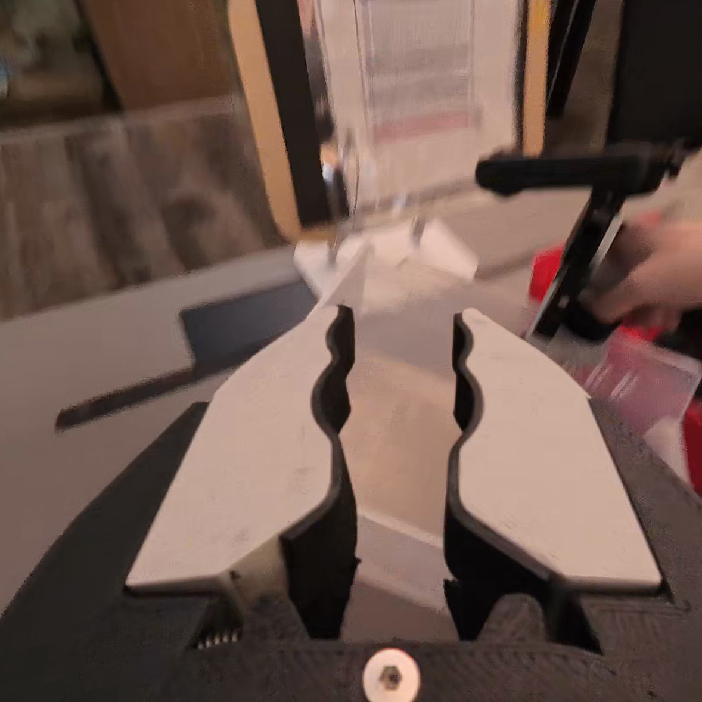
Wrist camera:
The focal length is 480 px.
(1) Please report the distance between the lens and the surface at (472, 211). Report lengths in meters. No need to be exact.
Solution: Roughly 0.76 m.
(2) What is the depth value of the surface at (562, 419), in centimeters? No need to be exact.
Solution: It's roughly 8 cm from the lens.
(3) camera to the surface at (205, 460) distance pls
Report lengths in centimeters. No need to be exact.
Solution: I'd say 8 cm.
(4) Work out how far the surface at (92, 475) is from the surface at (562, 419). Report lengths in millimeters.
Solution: About 485 mm apart.
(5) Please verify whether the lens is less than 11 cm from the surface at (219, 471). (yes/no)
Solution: yes
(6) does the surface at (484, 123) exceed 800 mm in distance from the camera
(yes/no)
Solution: no
